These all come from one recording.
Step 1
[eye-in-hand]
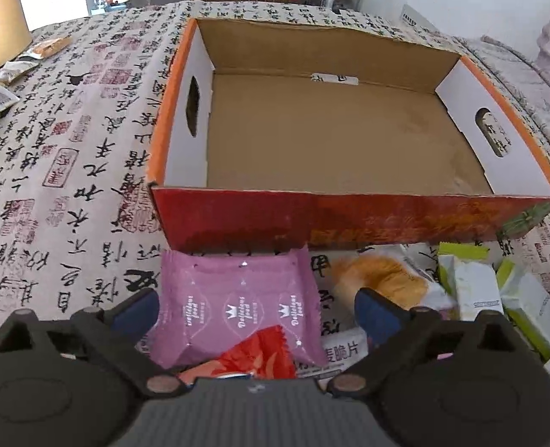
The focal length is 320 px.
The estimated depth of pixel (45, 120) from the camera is 10.3 inches.
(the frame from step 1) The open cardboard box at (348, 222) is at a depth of 7.2 inches.
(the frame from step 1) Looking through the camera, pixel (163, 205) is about 6.0 inches away.
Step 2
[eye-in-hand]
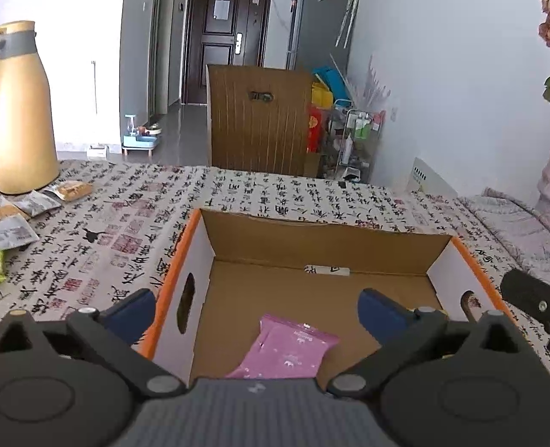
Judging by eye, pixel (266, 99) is 42.2 inches from the camera.
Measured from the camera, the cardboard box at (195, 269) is 12.2 inches away.
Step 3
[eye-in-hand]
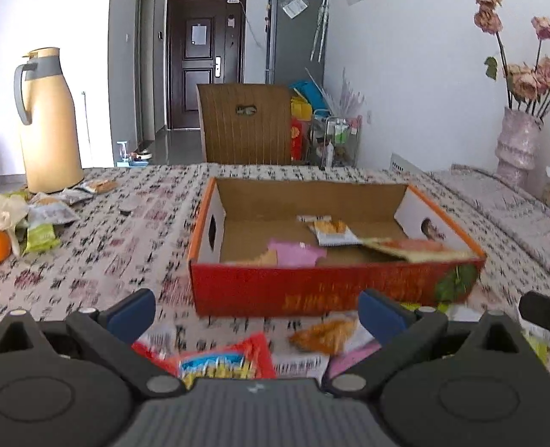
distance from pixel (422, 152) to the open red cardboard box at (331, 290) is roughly 51.3 inches
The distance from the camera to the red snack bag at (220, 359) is 8.4 inches.
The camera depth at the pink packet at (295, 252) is 15.1 inches.
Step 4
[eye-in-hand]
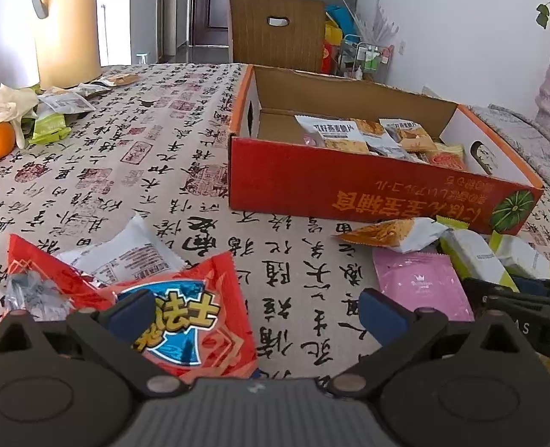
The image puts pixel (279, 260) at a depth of 9.2 inches.
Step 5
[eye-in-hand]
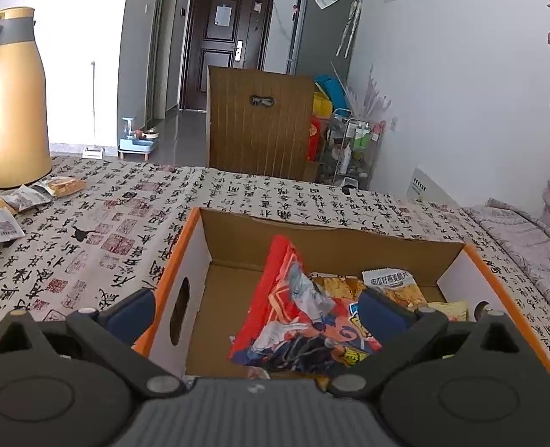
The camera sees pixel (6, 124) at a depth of 14.1 inches.
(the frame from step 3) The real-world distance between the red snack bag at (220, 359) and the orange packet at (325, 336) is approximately 4.1 inches.
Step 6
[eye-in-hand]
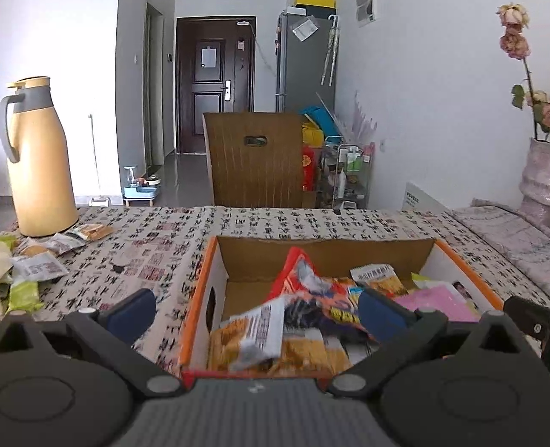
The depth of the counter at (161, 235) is 21.9 inches.
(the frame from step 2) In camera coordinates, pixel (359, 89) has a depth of 92.7 inches.
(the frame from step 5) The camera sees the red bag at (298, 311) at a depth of 7.4 inches.
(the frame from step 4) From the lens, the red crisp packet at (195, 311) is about 6.2 inches away.
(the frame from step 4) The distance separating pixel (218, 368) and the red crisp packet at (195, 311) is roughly 1.3 inches.
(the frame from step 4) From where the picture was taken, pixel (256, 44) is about 41.0 inches away.
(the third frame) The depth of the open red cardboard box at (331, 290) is 11.7 inches.
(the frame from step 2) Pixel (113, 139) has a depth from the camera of 96.7 inches.
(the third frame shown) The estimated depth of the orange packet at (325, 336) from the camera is 10.7 inches.
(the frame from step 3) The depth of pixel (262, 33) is 160.1 inches.
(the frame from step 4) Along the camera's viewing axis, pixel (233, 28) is 38.5 inches out.
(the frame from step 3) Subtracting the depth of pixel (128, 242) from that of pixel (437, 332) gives -13.2 inches.
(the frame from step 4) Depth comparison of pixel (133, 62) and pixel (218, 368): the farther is pixel (133, 62).
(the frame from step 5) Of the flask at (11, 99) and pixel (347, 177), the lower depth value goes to the flask at (11, 99).
